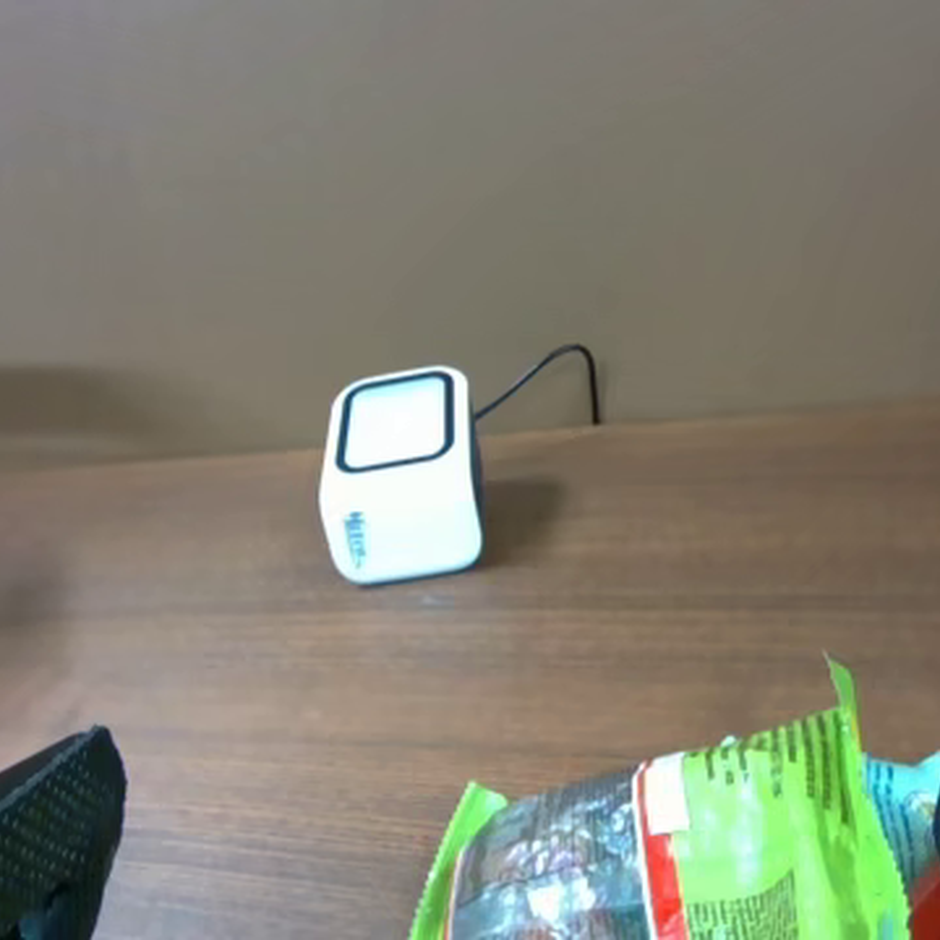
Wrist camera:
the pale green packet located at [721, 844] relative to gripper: 2.0 inches right, 4.6 inches down, 3.7 inches forward
